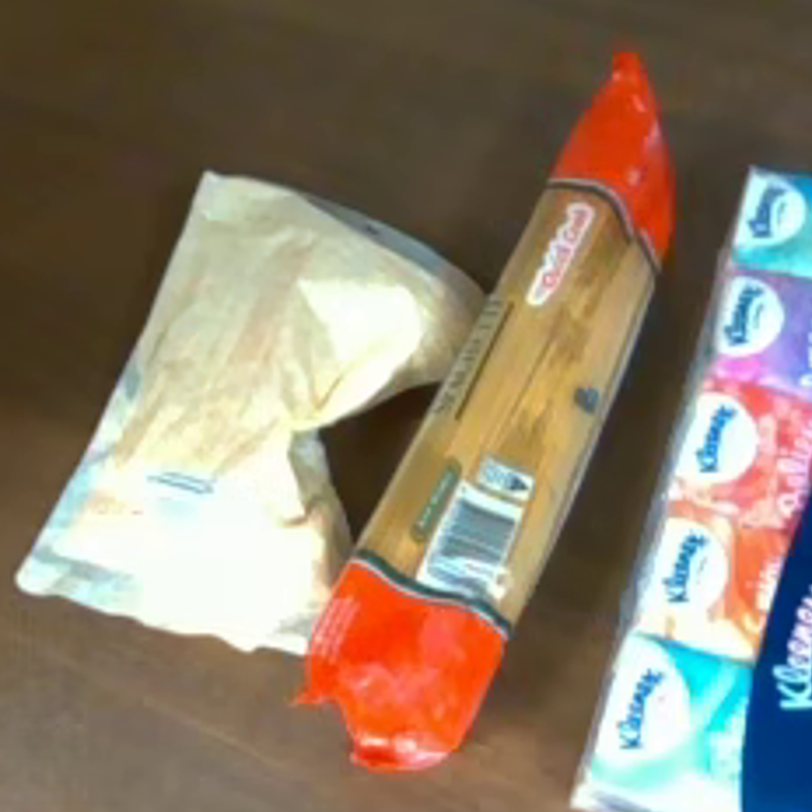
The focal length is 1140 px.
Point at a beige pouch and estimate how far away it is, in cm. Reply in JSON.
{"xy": [316, 309], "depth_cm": 46.9}
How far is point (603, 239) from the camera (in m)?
0.452
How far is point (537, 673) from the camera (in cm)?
43.5
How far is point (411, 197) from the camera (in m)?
0.549
